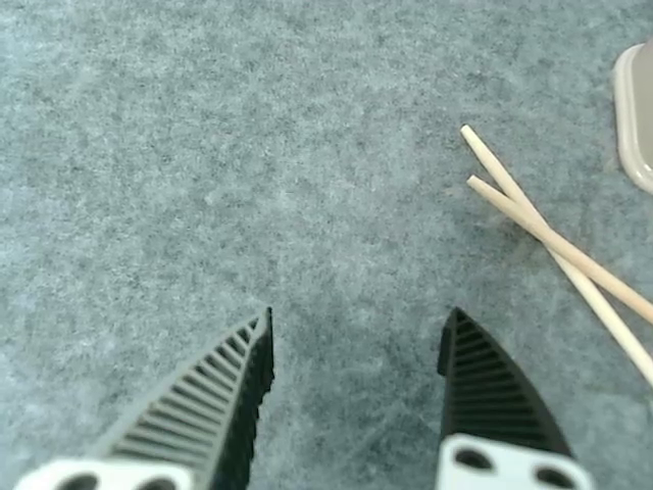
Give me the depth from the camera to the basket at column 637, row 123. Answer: About 0.161 m.
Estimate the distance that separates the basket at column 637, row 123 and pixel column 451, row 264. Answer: About 0.082 m.
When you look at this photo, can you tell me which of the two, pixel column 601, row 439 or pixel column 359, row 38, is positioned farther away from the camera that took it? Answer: Pixel column 359, row 38.
